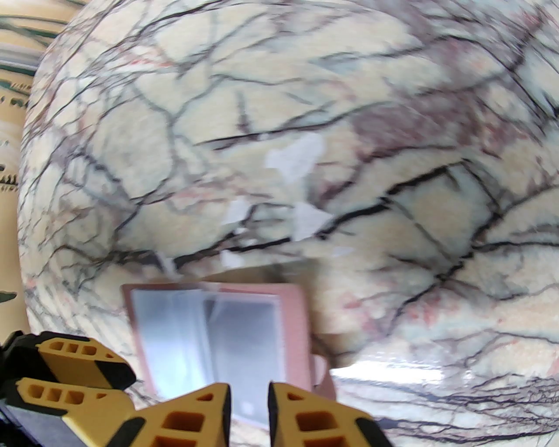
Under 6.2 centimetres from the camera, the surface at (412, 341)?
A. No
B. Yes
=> A.
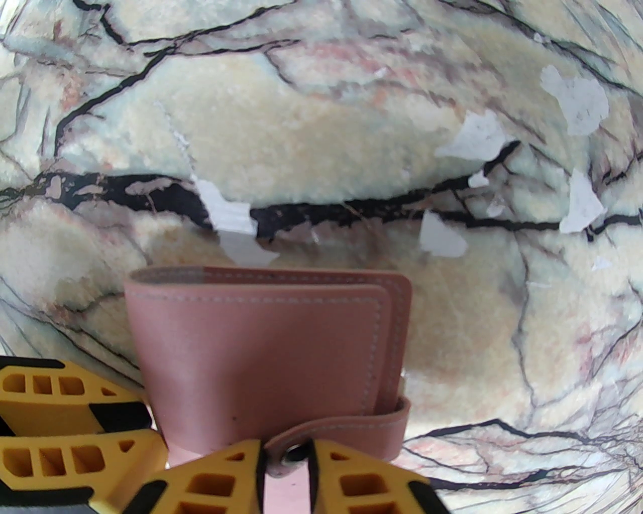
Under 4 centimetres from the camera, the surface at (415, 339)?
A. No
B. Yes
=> A.
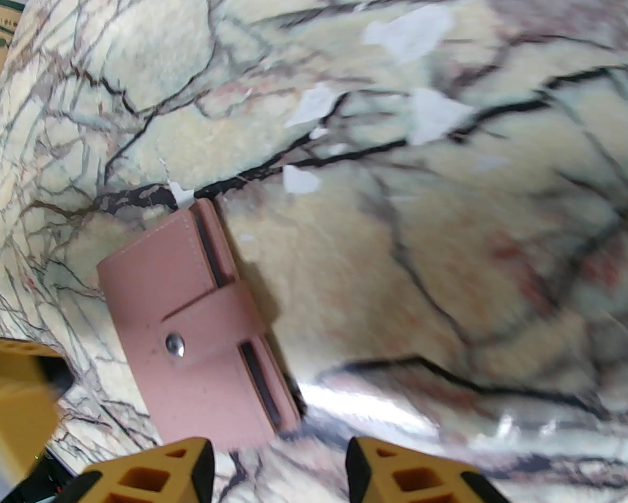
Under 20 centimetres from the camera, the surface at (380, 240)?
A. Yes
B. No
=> A.
